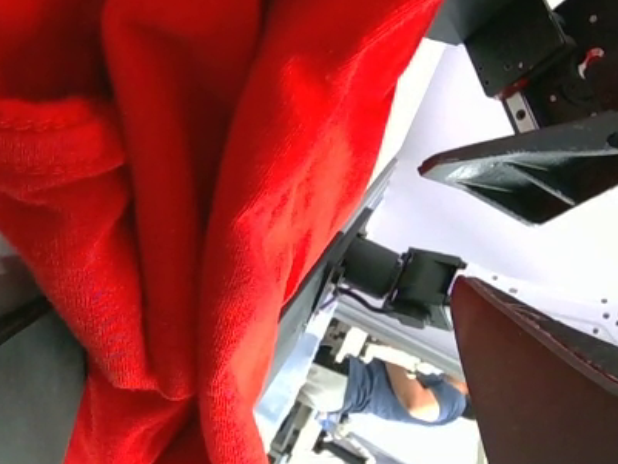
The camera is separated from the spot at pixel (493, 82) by 33cm.
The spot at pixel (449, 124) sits 94cm from the camera.
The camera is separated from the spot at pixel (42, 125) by 8cm.
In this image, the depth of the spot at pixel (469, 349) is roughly 14cm.
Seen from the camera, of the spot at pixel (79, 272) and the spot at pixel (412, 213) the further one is the spot at pixel (412, 213).
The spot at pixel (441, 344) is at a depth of 105cm.
